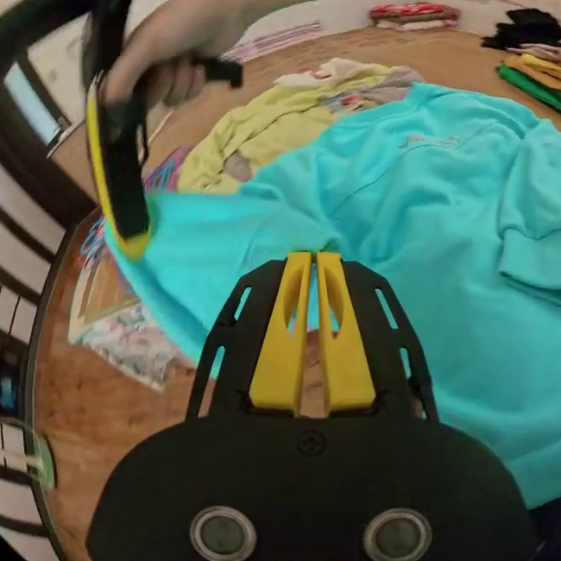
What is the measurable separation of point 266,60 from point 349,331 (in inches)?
86.79

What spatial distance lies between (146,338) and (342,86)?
98.2cm

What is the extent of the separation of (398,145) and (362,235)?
0.660 feet

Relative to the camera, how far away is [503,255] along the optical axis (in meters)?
0.189

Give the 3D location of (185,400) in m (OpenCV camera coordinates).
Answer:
(-0.540, 0.660, 1.223)

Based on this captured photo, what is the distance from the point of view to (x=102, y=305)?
582 millimetres

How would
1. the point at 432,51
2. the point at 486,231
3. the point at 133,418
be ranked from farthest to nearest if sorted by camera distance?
the point at 133,418 → the point at 432,51 → the point at 486,231

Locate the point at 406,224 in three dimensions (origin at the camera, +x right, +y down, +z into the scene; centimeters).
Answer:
(16.3, -7.1, 28.1)

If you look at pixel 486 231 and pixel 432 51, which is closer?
pixel 486 231

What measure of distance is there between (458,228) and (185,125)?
1.372 meters

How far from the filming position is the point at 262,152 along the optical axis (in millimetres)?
586

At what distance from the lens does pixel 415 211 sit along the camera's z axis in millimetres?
277

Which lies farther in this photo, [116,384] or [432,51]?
[116,384]

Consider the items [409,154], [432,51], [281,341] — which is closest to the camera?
[281,341]

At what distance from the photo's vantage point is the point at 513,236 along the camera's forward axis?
0.654 ft

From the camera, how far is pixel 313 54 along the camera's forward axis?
1.158m

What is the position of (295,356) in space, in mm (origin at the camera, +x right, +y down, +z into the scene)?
(4, 24, 75)

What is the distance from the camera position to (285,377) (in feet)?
0.232

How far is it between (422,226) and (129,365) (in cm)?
94.9

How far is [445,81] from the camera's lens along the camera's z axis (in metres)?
0.545

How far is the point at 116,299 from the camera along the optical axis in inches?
22.14

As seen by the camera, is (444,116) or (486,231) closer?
(486,231)

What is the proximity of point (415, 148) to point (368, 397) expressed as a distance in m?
0.421
